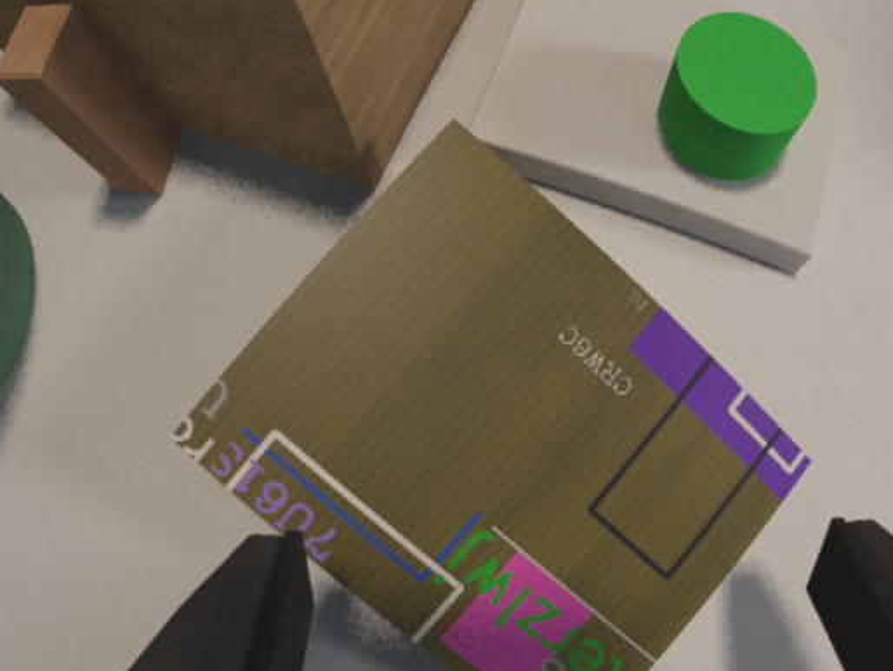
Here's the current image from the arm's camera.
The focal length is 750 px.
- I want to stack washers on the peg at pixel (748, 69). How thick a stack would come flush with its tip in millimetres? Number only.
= 21
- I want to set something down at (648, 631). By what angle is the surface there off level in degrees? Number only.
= 15
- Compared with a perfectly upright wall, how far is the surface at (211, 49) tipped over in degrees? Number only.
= 0
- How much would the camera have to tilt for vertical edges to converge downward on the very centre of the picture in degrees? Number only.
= 14
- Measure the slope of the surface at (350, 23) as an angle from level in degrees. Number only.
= 90
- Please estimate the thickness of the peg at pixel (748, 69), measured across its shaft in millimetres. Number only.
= 28
